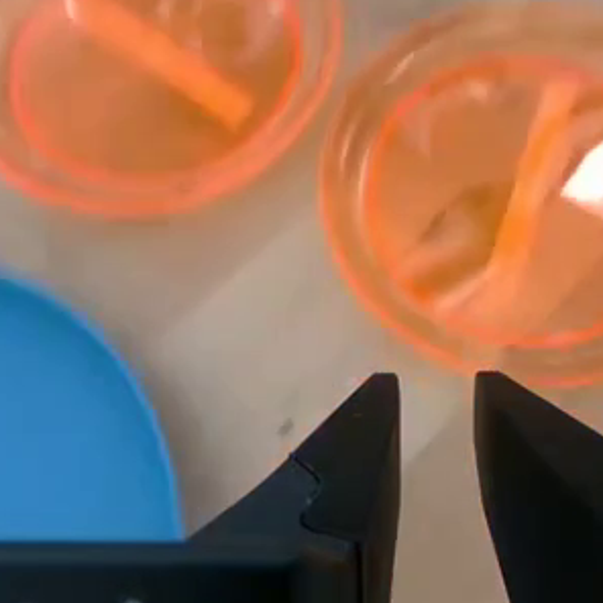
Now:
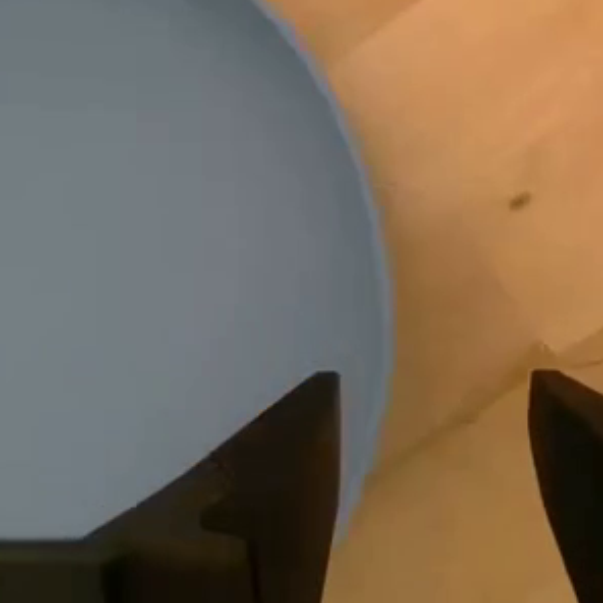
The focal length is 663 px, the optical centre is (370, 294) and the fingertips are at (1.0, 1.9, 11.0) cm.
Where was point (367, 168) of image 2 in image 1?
[169, 421]
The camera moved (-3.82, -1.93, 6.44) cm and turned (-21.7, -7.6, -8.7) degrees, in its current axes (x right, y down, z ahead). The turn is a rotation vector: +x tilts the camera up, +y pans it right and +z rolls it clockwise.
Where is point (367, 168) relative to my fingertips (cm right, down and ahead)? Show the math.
Same point in image 1: (169, 421)
Lens distortion: small
Corrected for the turn = (169, 421) rotated by (21.7, 7.6, 8.7) degrees = (264, 143)
Parallax in x = 264 - 367 = -103 px
Pixels from centre = 264 - 370 = -106 px
Depth = (focal length · move right - pixels from centre · move ahead) / parallax = (663 · (-3.82) - (-106) · 6.44) / (-103) = (-2532.66 - (-682.64)) / (-103) = -1850.02 / (-103) = 18.0 cm
Right of the camera = (x - centre x) · depth / focal length = (367 - 370) · 18.0 / 663 = -0.1 cm
Down from the camera = (y - centre y) · depth / focal length = (168 - 294) · 18.0 / 663 = -3.4 cm
Offset = (right, down, depth) - fingertips = (-0.1, -3.4, 18.0) - (1.0, 1.9, 11.0) = (-1.1, -5.3, 7.0) cm
Is that point where the fingertips would close? no
